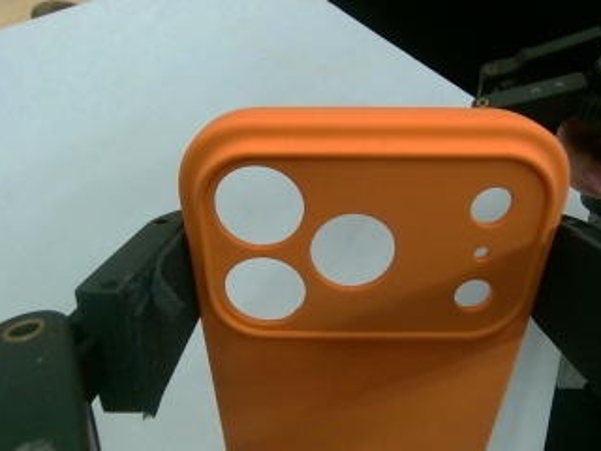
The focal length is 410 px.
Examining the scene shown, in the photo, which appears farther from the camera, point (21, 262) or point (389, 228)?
point (21, 262)

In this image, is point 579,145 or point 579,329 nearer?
point 579,329

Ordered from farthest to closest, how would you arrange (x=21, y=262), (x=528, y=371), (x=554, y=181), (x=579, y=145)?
1. (x=528, y=371)
2. (x=21, y=262)
3. (x=579, y=145)
4. (x=554, y=181)

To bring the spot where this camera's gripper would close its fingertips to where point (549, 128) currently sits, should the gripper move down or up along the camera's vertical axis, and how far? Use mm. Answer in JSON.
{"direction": "up", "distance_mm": 50}

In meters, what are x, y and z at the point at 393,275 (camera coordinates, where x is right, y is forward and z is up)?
(0.019, 0.083, -0.010)

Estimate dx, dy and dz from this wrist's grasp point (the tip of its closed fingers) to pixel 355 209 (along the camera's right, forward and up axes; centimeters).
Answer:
(-0.4, -3.3, 0.5)

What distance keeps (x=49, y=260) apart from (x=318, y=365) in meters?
0.210

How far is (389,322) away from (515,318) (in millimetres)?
27

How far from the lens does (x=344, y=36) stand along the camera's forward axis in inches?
18.00

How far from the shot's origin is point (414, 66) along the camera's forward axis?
0.463m

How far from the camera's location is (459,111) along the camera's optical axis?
0.071m

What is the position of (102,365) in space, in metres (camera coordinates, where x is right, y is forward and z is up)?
(-0.033, 0.069, -0.023)

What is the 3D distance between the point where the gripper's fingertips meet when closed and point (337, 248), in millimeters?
191

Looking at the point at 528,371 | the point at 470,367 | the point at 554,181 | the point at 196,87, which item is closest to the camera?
the point at 554,181

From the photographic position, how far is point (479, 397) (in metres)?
0.096

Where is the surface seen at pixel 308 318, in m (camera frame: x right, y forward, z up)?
(0.002, 0.089, -0.020)

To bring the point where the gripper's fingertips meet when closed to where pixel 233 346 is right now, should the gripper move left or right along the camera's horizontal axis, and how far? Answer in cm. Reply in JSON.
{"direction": "left", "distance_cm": 3.0}

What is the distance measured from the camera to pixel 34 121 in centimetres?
29.1

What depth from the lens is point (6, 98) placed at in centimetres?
29.4

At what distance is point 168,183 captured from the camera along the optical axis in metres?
0.292

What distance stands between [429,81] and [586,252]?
16.85 inches

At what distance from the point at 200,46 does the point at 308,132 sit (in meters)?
0.357

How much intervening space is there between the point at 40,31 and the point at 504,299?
0.398 metres

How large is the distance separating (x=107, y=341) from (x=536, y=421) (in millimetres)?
299

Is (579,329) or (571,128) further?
(571,128)

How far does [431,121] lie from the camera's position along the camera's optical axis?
0.231 ft

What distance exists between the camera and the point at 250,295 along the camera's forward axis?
0.263 meters
